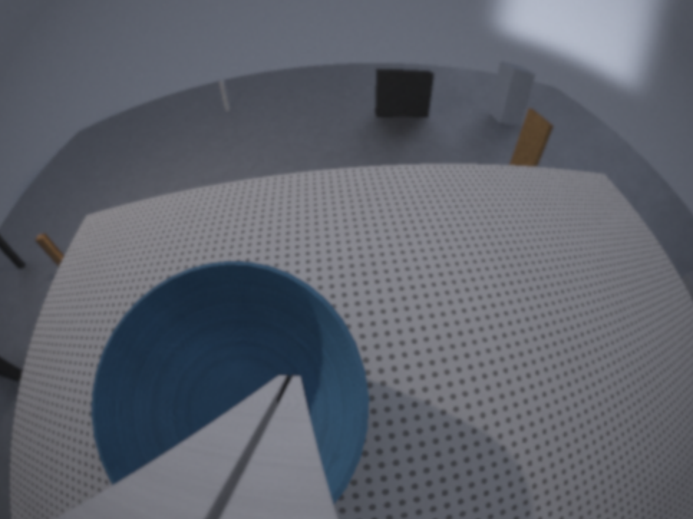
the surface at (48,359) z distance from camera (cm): 17.3
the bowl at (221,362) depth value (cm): 18.2
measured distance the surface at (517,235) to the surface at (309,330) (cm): 22.1
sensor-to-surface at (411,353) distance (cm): 19.0
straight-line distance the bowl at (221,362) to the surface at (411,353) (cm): 13.2
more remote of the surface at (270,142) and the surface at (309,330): surface at (270,142)
